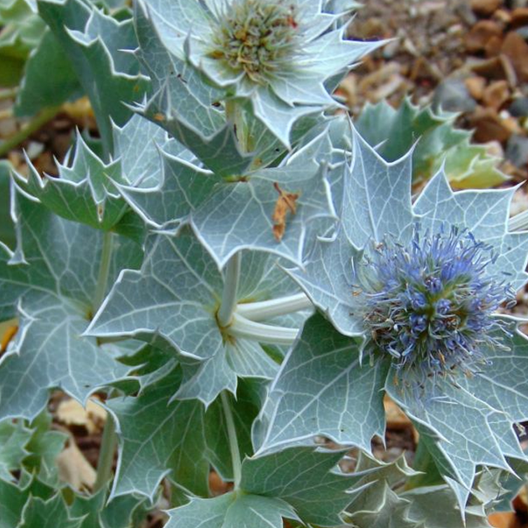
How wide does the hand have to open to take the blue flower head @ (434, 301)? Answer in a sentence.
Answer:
I'd put it at 1.2 inches.
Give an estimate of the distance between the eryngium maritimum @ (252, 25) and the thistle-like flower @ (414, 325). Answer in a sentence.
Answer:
It comes to 2.6 inches.
